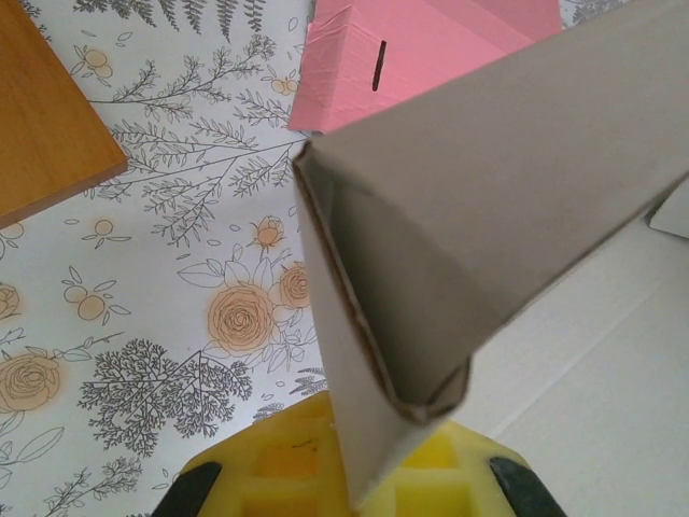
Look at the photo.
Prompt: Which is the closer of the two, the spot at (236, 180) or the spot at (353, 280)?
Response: the spot at (353, 280)

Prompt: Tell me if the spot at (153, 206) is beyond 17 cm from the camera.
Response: yes

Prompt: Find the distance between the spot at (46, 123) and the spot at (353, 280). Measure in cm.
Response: 21.2 cm

